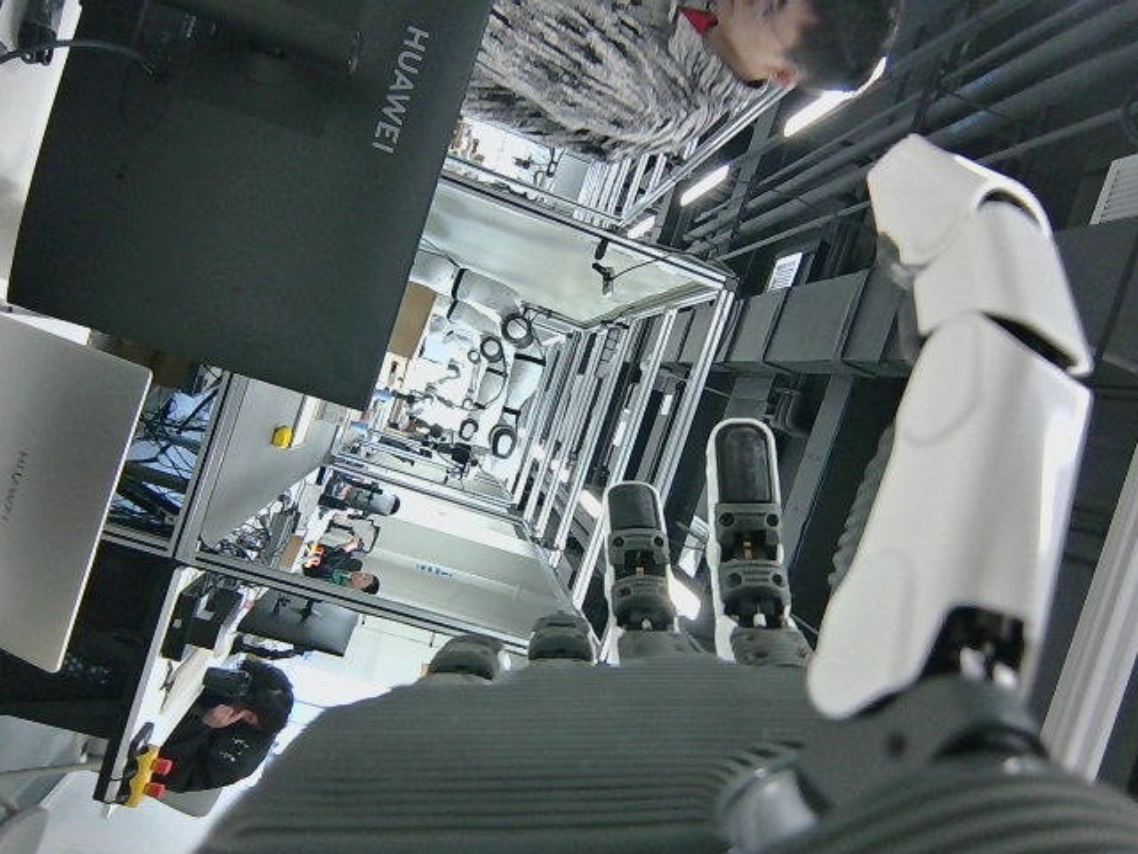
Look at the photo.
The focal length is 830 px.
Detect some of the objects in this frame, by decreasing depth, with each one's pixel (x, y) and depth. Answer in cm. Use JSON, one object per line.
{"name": "silver Huawei laptop", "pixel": [70, 411], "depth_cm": 79.8}
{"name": "black monitor", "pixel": [255, 203], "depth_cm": 68.3}

